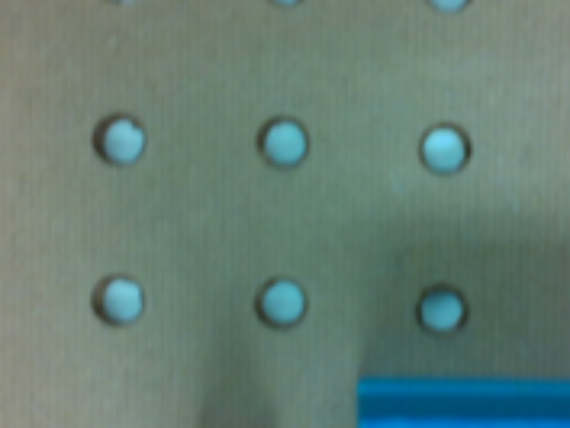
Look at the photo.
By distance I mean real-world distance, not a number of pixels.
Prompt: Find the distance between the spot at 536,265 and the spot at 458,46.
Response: Approx. 1.4 in.

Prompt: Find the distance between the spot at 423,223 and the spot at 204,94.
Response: Approx. 1.5 in.

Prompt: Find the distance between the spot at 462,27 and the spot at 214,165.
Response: Approx. 1.7 in.

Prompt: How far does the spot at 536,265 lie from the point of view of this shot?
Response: Approx. 5.8 in.

